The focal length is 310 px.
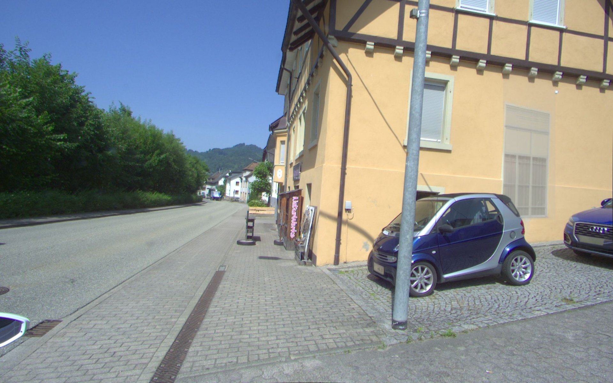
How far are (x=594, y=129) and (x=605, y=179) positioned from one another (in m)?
1.40

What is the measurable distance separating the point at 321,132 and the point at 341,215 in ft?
7.26

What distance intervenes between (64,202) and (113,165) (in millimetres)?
9294

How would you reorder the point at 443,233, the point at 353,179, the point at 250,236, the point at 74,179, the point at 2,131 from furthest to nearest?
the point at 74,179, the point at 2,131, the point at 250,236, the point at 353,179, the point at 443,233

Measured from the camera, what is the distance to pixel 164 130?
41.4 metres

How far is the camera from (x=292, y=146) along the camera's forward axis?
15592 millimetres

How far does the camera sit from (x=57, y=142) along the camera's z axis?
54.9ft

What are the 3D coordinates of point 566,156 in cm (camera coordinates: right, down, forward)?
(705, -106, 852)

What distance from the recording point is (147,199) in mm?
30102

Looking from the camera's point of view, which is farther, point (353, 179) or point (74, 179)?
point (74, 179)

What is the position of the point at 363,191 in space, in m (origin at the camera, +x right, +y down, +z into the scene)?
(1.37, -0.15, 7.56)

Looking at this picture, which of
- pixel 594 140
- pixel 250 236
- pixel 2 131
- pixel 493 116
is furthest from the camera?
pixel 2 131

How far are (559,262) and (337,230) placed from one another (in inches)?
185

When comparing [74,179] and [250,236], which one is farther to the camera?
[74,179]

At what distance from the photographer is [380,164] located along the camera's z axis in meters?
7.68

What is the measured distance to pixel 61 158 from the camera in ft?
65.7

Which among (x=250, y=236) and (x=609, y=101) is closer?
(x=609, y=101)

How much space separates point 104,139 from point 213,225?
39.6 ft

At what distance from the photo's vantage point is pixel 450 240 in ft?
16.2

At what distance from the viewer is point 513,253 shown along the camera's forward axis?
5180mm

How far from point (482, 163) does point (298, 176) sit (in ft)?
19.3

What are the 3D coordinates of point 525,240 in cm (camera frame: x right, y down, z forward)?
(361, 69, 518)

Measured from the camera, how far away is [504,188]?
817 centimetres
